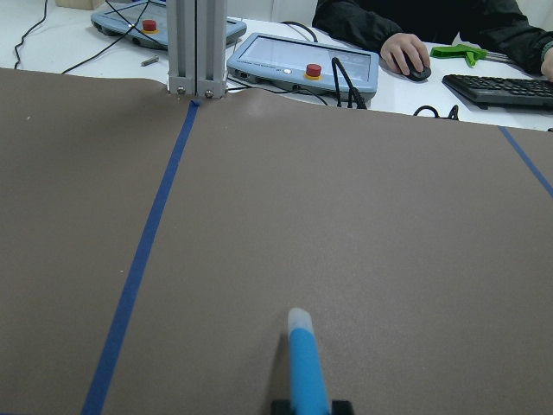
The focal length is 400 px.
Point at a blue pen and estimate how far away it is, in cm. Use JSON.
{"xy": [308, 401], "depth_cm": 16.4}
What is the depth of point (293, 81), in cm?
75.5
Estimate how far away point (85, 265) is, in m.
0.283
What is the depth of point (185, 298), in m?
0.272
